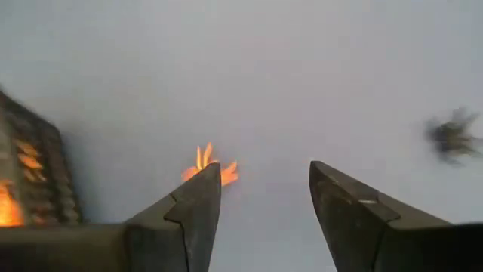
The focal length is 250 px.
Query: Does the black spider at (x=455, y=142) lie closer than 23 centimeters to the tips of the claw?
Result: yep
